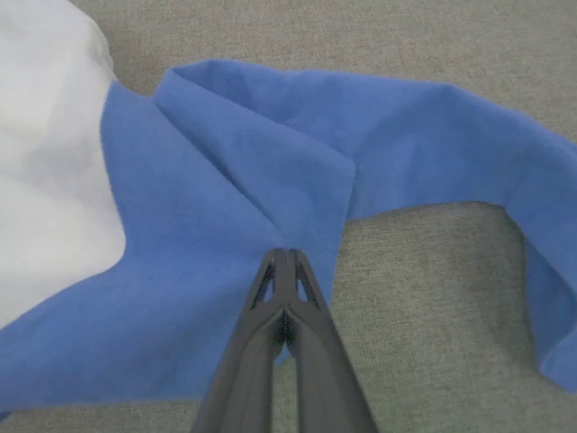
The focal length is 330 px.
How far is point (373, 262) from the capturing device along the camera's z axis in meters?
0.14

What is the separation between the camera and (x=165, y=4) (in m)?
0.20

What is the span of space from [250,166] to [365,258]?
0.199 feet

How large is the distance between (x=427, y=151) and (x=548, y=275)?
0.220 feet

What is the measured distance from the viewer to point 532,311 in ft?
0.42

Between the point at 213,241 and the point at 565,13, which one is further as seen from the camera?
the point at 565,13

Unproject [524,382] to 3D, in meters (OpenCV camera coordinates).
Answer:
(0.090, 0.063, 0.125)

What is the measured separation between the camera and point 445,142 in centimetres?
13.9

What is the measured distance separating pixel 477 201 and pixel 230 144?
0.11 m

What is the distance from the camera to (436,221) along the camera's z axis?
14.4 cm

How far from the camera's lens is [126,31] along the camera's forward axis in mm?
196

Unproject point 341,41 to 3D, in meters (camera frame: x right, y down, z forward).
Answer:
(0.029, -0.097, 0.183)

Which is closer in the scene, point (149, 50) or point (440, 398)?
point (440, 398)

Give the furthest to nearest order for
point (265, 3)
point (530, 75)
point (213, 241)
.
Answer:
point (265, 3), point (530, 75), point (213, 241)

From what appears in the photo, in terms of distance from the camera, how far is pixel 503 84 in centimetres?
16.9

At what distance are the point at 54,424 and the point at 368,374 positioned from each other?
124mm

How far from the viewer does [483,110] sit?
5.10 inches

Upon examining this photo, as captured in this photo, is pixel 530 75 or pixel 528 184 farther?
pixel 530 75

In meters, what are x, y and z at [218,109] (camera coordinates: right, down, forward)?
(-0.028, -0.042, 0.130)

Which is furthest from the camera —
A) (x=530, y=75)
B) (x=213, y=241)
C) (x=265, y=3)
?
(x=265, y=3)

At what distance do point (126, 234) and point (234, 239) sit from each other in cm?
4.2

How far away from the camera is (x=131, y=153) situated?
4.70 inches

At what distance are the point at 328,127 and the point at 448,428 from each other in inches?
4.90
